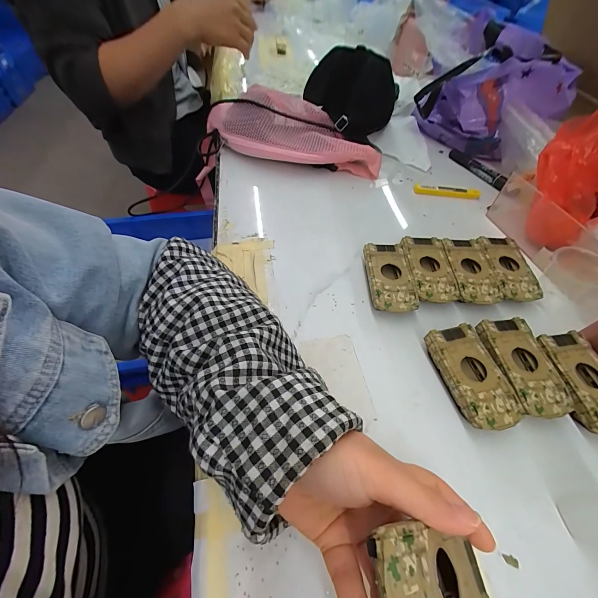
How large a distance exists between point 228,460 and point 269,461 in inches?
0.93

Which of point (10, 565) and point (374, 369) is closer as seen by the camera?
point (10, 565)

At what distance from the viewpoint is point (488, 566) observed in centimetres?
20.8

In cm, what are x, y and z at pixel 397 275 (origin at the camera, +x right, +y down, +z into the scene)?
(11.6, -2.8, 33.9)

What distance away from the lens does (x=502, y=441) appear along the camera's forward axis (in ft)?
0.861

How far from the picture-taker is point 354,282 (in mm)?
356

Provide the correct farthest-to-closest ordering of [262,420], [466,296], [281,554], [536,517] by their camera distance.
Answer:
[466,296]
[536,517]
[281,554]
[262,420]

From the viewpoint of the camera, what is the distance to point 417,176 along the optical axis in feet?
1.638

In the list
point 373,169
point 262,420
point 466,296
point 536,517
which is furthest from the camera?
point 373,169

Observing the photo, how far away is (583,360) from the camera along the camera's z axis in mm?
284

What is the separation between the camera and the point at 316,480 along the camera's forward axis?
6.29 inches

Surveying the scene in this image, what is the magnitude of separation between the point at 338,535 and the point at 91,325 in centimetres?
22.9

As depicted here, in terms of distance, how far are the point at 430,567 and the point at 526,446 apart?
18.8cm

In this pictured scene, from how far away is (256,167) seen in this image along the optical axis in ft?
1.558

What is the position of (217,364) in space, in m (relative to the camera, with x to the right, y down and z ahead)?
(-0.056, 0.044, 0.196)

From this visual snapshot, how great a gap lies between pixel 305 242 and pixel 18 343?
0.312m

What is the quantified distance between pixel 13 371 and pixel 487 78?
0.657 meters

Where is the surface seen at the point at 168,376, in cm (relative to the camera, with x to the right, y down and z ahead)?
(-10.3, 6.1, 22.7)

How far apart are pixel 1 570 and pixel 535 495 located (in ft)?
1.220

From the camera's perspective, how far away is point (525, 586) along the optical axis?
0.204 metres

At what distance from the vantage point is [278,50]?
0.800 metres

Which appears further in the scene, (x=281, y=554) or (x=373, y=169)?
(x=373, y=169)

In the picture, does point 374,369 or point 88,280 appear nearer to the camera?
point 88,280
